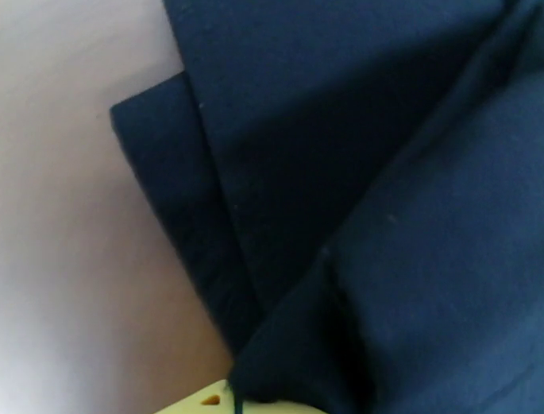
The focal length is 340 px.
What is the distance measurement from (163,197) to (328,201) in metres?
0.04

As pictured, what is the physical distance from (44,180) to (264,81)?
0.07 metres

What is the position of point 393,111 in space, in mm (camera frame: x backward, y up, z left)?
(-97, 30, -38)

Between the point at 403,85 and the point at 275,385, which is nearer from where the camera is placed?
the point at 275,385

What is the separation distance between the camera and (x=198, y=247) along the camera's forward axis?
88 millimetres

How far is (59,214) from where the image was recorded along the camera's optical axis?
8.2 cm

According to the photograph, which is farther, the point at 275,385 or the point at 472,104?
the point at 472,104

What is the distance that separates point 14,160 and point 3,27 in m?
0.06

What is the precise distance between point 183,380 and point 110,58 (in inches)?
3.89

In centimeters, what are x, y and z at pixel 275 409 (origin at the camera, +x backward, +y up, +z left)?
(-6.9, -4.8, -0.2)

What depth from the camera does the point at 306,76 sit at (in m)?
0.09

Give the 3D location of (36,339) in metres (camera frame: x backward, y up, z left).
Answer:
(-0.080, -0.042, 0.075)

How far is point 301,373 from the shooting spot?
0.241 ft

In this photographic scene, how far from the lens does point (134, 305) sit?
0.09 metres

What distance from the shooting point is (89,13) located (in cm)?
8.3

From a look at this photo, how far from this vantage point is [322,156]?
93mm

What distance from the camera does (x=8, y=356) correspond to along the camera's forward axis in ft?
0.26

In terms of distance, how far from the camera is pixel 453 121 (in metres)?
0.10

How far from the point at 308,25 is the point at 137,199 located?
74 mm

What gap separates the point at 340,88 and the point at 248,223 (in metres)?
0.05
